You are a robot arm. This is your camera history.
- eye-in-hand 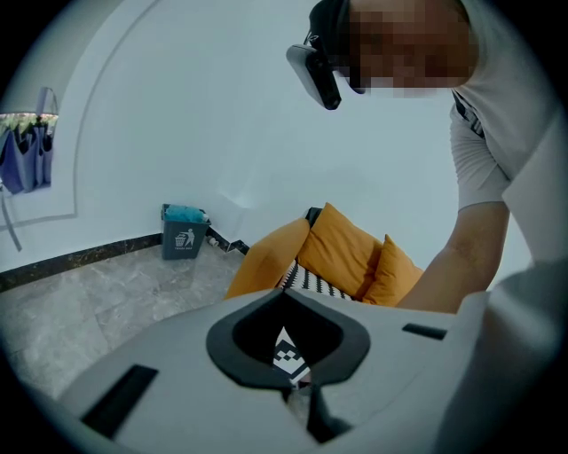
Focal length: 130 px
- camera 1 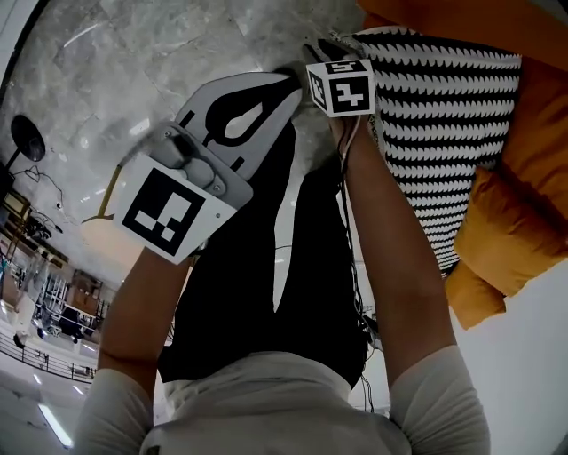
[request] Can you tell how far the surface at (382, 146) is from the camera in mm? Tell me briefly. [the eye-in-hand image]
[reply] About 695 mm.
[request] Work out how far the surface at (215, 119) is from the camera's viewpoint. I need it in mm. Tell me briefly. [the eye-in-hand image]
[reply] Depth: 630 mm.
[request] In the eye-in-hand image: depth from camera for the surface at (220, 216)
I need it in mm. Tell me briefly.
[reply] Around 1052 mm.
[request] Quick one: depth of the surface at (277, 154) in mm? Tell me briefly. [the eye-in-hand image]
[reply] That's 886 mm.
